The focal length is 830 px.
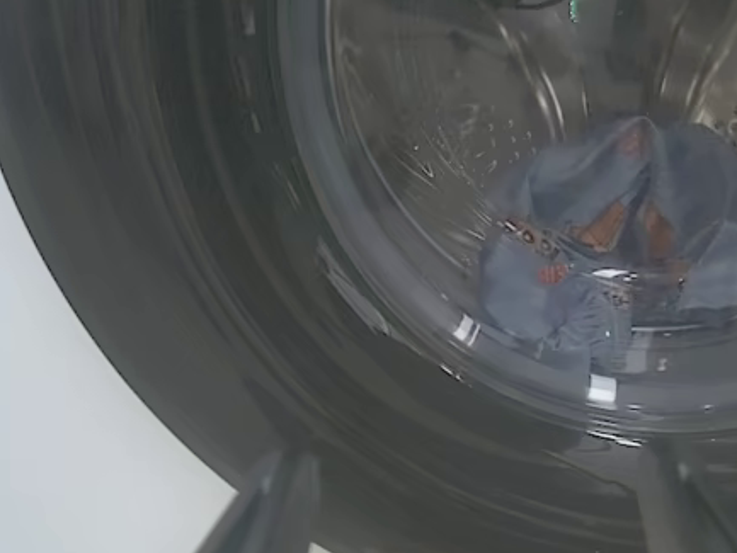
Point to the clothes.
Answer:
(637, 252)

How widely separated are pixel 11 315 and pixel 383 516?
18.7 cm

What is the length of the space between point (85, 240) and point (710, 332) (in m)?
0.27

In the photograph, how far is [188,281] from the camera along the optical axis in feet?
1.11

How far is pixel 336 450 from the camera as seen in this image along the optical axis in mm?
359

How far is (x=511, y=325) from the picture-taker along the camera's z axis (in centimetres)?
38.8

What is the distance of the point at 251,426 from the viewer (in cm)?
35.8

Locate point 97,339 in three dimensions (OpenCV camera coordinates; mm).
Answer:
(-108, 26, 358)

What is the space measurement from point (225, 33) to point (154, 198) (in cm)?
6.5

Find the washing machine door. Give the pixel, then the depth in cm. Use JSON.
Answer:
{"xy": [126, 152], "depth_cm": 32.5}

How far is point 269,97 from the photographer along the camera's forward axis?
33.6 cm

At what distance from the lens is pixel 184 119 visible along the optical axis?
32.7 cm

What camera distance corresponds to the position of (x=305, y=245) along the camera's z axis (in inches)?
13.77

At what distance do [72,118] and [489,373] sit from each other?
197mm

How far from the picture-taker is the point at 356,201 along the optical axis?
35.3 centimetres

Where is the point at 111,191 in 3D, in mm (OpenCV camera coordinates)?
(-92, -30, 328)
